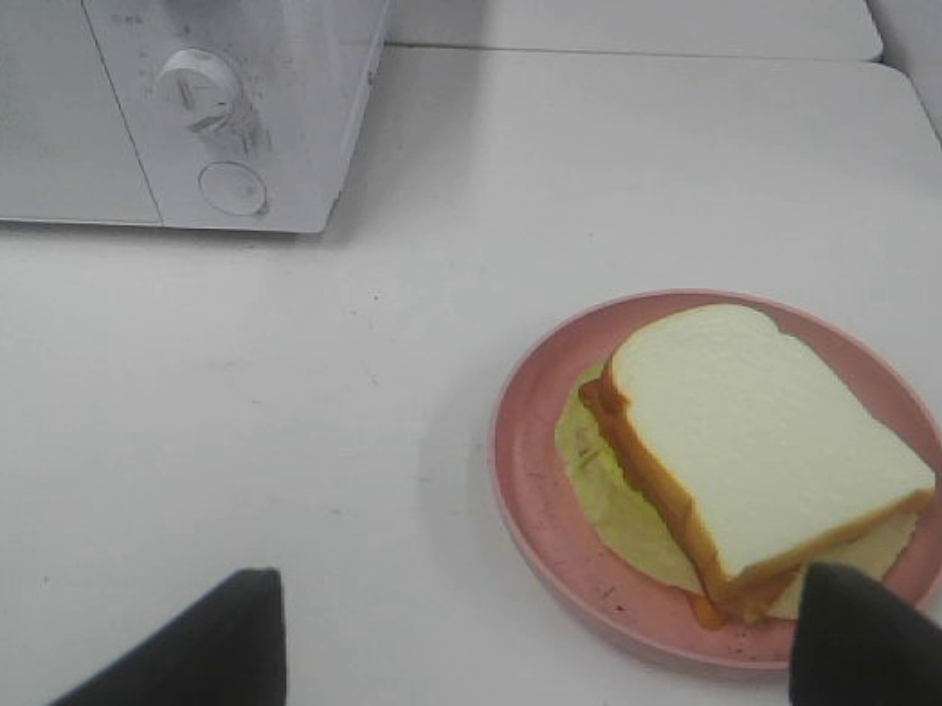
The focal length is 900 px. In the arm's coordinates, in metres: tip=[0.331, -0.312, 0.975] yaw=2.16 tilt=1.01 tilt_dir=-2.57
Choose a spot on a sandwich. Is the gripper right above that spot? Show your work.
Sandwich: pixel (757, 452)
Going straight down, the gripper lands: below the image
Offset right in the image ≈ 0.102 m
Offset up in the image ≈ 0.159 m
Image right, in the arm's axes = (cos(yaw), sin(yaw)) = (cos(2.16), sin(2.16)) = (-0.556, 0.831)
Image up, in the arm's axes = (-sin(yaw), cos(yaw)) = (-0.831, -0.556)
Move = offset right · image right + offset up · image up = 0.102 · (-0.556, 0.831) + 0.159 · (-0.831, -0.556) = (-0.189, -0.004) m
New position = tip + move = (0.331, -0.312) + (-0.189, -0.004) = (0.142, -0.316) m
Length of the move = √((-0.189)² + (-0.004)²) = 0.189 m
Lined up (within 0.02 m)? 0.189 ≥ 0.02, so no
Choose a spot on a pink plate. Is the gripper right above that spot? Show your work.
Pink plate: pixel (541, 485)
Going straight down, the gripper lands: below the image
Offset right in the image ≈ 0.013 m
Offset up in the image ≈ 0.168 m
Image right, in the arm's axes = (cos(yaw), sin(yaw)) = (cos(2.16), sin(2.16)) = (-0.556, 0.831)
Image up, in the arm's axes = (-sin(yaw), cos(yaw)) = (-0.831, -0.556)
Move = offset right · image right + offset up · image up = 0.013 · (-0.556, 0.831) + 0.168 · (-0.831, -0.556) = (-0.147, -0.083) m
New position = tip + move = (0.331, -0.312) + (-0.147, -0.083) = (0.184, -0.395) m
Length of the move = √((-0.147)² + (-0.083)²) = 0.169 m
Lined up (within 0.02 m)? 0.169 ≥ 0.02, so no
